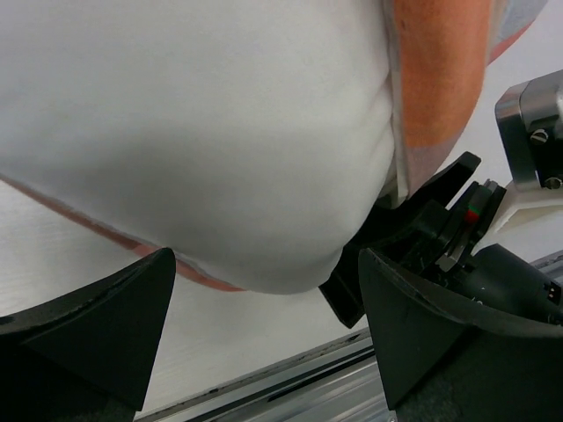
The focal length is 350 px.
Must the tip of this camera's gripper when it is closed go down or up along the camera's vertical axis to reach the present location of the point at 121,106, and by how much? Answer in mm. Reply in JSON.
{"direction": "up", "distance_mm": 49}

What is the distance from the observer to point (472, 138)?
15.40 inches

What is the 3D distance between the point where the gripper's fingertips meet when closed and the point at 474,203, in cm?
10.6

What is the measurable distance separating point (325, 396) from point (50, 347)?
1.046 ft

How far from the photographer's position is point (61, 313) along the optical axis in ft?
0.261

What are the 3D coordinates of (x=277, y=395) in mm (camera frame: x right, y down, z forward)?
(-2, 163, 312)

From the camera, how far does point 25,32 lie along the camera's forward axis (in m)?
0.091

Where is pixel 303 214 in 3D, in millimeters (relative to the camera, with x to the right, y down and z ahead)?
(10, 0, 136)

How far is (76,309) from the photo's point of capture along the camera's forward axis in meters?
0.083

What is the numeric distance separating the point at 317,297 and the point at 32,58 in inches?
10.70

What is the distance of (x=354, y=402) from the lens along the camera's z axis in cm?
35.3

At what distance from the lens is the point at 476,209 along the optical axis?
0.167 metres

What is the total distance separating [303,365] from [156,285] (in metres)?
0.235

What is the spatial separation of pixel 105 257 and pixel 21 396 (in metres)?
0.184

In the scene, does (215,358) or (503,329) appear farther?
(215,358)

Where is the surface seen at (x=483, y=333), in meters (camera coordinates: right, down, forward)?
(0.036, 0.021, 0.061)

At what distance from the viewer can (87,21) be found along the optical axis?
3.61 inches

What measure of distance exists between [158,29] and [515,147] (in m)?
0.143

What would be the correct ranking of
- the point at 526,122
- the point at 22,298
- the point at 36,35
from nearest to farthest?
1. the point at 36,35
2. the point at 526,122
3. the point at 22,298

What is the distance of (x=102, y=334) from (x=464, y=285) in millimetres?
157

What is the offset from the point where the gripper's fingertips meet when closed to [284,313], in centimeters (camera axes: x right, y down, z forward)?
(0.9, 6.9, 15.3)

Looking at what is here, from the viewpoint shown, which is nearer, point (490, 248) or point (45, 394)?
point (45, 394)

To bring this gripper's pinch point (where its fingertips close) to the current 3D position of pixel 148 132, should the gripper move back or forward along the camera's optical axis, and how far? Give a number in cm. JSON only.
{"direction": "back", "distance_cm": 4.3}

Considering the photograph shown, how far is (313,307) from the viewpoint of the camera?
0.316 m

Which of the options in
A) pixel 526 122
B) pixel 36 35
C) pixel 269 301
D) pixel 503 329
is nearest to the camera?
pixel 503 329

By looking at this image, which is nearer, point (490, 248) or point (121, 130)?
point (121, 130)

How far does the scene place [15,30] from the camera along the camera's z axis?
9.1cm
